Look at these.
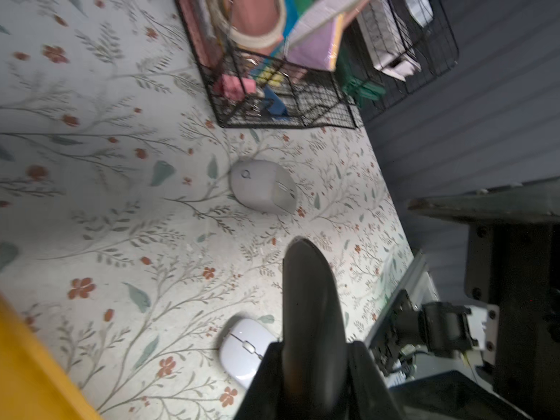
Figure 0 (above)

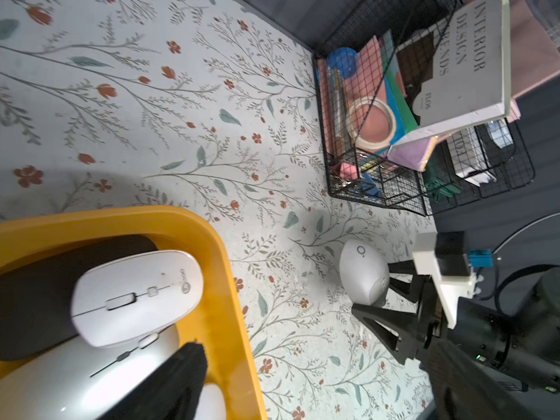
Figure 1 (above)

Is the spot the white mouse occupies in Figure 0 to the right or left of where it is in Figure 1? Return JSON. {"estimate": "right"}
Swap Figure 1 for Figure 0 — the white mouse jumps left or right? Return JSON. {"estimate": "right"}
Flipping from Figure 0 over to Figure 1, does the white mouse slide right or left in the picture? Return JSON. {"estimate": "left"}
